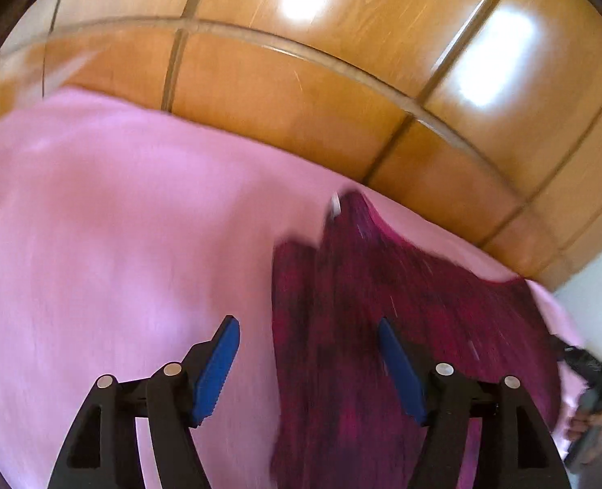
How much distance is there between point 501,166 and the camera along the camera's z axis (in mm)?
376

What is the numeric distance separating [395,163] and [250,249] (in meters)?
0.337

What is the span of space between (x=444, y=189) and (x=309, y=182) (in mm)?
295

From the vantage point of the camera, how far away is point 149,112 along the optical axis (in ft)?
1.008

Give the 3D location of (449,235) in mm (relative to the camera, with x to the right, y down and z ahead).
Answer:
(311, -21, 467)

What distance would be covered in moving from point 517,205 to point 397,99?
39.9 cm

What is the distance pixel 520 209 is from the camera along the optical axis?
436 mm

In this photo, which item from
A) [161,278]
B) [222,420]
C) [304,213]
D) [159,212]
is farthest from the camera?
[304,213]

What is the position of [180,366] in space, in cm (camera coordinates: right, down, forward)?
(-4.3, 4.2, 7.4)

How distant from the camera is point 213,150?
30.0 centimetres

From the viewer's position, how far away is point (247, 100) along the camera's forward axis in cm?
36.4

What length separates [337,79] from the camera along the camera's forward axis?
0.330 meters

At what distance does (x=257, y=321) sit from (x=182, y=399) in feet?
0.354

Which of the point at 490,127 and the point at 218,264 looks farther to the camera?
the point at 490,127

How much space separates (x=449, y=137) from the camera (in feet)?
1.201

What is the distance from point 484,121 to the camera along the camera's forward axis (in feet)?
1.060

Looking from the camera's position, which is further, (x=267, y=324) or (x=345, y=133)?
(x=345, y=133)

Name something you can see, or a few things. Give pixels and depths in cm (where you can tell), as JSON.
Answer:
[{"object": "pink sheet", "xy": [107, 230], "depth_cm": 16.3}, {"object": "small white label", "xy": [334, 206]}, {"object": "dark magenta knitted garment", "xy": [390, 311]}]
